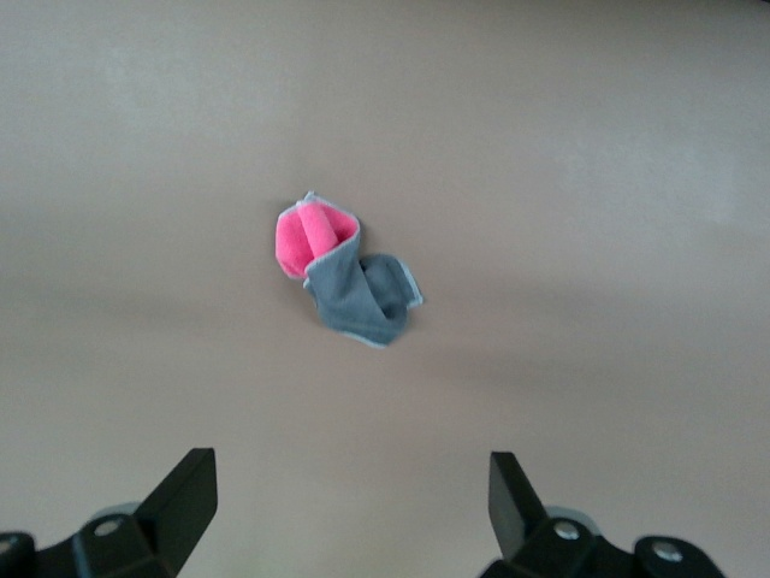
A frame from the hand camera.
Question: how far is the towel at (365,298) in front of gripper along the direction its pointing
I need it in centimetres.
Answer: 32 cm.

